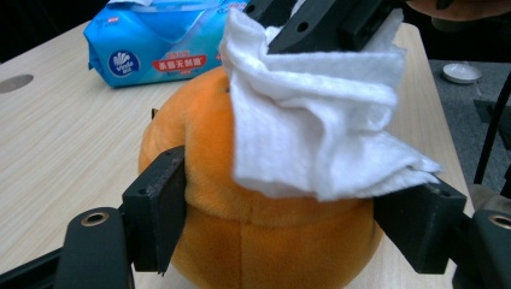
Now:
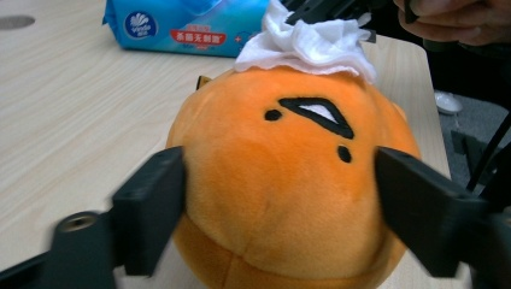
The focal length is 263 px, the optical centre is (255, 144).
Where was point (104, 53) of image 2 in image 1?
[96, 96]
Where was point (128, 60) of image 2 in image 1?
[118, 98]
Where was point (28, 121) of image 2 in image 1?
[29, 175]
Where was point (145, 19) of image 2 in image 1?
[126, 57]
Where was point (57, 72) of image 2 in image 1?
[54, 123]
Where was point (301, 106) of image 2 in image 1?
moved
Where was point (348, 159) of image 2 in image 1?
moved
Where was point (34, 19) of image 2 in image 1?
[33, 76]
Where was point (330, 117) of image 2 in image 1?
moved
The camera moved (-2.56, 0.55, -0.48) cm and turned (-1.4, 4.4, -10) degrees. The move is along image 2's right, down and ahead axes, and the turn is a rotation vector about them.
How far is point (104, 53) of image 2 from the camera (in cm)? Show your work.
In image 1: (96, 96)
Lens distortion: small
Corrected for the turn = (96, 96) rotated by (1.4, -4.4, 10) degrees = (78, 56)
Disparity in x = 78 - 104 = -26 px
Pixels from centre = 78 - 255 = -177 px
Depth = (focal length × move right - pixels from centre × move ahead) / disparity = (263 × (-2.56) - (-177) × (-0.48)) / (-26) = (-673.28 - 84.96) / (-26) = -758.24 / (-26) = 29.2 cm
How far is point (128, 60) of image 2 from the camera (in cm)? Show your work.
In image 1: (118, 98)
Lens distortion: small
Corrected for the turn = (118, 98) rotated by (1.4, -4.4, 10) degrees = (102, 63)
Disparity in x = 102 - 128 = -26 px
Pixels from centre = 102 - 255 = -153 px
Depth = (focal length × move right - pixels from centre × move ahead) / disparity = (263 × (-2.56) - (-153) × (-0.48)) / (-26) = (-673.28 - 73.44) / (-26) = -746.72 / (-26) = 28.7 cm
